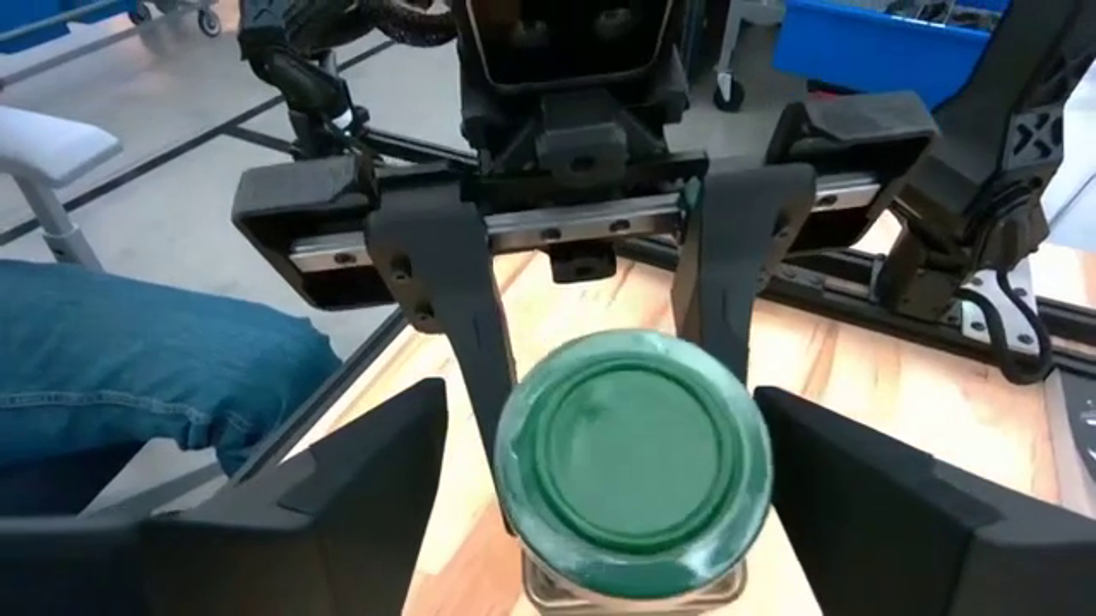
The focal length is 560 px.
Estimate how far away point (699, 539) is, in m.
0.079
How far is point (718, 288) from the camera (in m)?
0.135
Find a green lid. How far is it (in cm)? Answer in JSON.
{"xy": [634, 444], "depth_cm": 8.7}
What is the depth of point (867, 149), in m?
0.149
